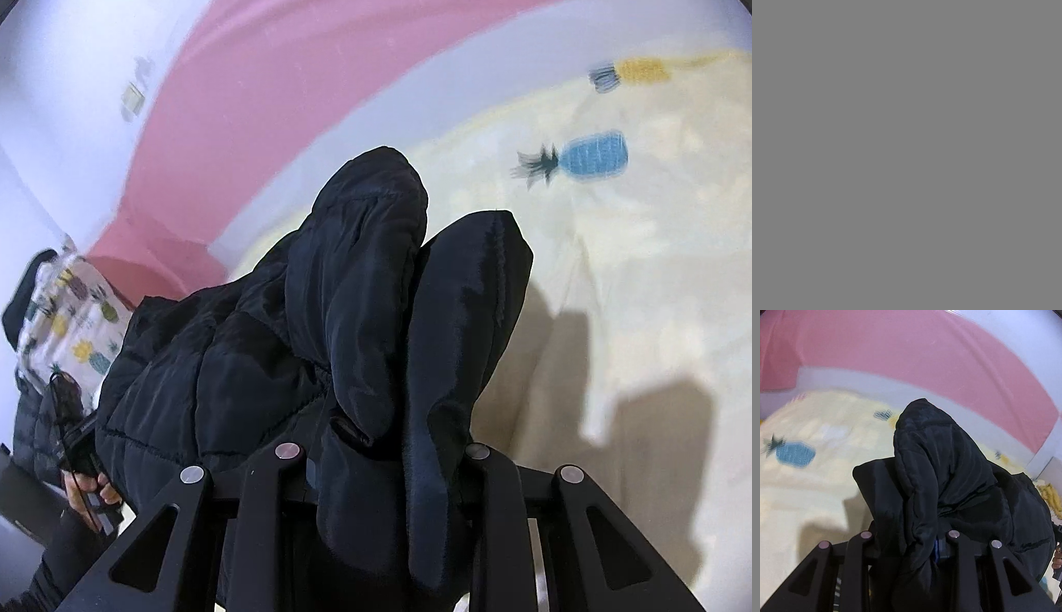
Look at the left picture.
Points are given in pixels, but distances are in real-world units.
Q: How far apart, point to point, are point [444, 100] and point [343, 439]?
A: about 63.9 cm
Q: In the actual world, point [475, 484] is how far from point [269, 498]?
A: about 4.9 cm
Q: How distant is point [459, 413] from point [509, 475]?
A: about 2.1 cm
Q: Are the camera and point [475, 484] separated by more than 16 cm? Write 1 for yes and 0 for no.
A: 0
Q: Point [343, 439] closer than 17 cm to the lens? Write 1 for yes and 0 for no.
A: 1
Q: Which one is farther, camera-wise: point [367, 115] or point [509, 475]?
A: point [367, 115]
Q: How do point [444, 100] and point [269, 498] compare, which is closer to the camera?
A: point [269, 498]
